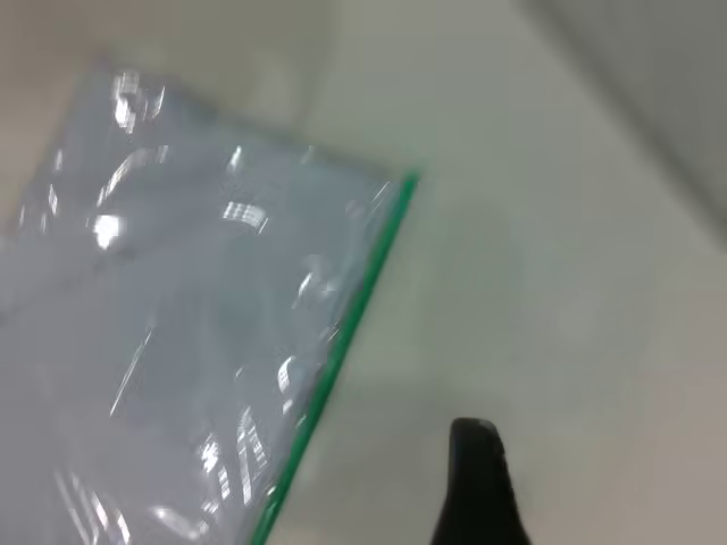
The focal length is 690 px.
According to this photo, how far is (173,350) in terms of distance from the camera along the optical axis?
446 mm

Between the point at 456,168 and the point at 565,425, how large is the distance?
0.190 metres

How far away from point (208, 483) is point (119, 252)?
15.8cm

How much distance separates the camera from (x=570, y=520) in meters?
0.459

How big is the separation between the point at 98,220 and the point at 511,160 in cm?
28.3

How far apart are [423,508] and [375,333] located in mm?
117

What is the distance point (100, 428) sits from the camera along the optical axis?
0.435 m

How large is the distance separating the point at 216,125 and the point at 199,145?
0.018 meters

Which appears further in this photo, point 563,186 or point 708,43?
point 563,186

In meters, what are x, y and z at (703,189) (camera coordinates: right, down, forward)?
(0.251, -0.065, 0.507)

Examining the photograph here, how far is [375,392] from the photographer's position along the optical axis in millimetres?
457

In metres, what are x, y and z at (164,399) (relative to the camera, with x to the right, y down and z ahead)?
(-0.123, 0.077, 0.441)

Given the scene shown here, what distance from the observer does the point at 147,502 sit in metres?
0.431

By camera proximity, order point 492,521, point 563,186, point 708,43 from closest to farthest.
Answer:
point 492,521, point 708,43, point 563,186

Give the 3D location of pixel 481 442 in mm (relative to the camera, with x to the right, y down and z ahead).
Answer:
(20, 27, 113)

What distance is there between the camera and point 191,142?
0.465 m

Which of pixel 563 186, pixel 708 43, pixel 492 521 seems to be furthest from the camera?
pixel 563 186

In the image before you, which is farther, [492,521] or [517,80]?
[517,80]

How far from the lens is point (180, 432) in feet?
1.442

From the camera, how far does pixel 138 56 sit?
1.540ft

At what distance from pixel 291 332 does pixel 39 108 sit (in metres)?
0.222

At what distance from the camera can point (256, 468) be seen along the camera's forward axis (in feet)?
1.447

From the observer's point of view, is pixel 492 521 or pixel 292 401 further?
pixel 292 401
